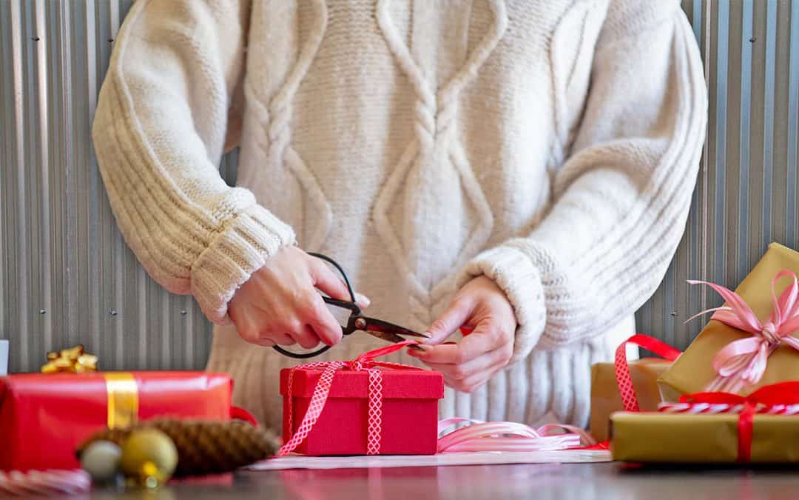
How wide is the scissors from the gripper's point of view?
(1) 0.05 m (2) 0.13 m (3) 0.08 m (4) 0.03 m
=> 3
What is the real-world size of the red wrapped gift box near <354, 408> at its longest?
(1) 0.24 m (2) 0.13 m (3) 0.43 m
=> 2
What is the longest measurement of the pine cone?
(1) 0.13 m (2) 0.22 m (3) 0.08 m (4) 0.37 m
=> 1
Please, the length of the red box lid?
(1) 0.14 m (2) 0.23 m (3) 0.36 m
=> 1
